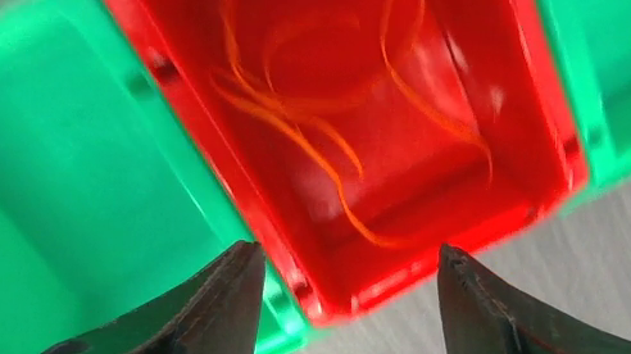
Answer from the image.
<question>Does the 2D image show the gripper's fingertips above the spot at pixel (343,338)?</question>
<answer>Yes.</answer>
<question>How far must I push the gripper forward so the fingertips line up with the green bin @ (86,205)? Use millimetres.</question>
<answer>About 66 millimeters.</answer>
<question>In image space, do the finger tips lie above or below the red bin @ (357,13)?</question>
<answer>Below.</answer>
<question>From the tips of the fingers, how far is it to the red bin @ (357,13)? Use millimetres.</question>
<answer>About 125 millimeters.</answer>
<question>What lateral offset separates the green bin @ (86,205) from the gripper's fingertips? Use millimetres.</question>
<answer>Left by 126 millimeters.</answer>
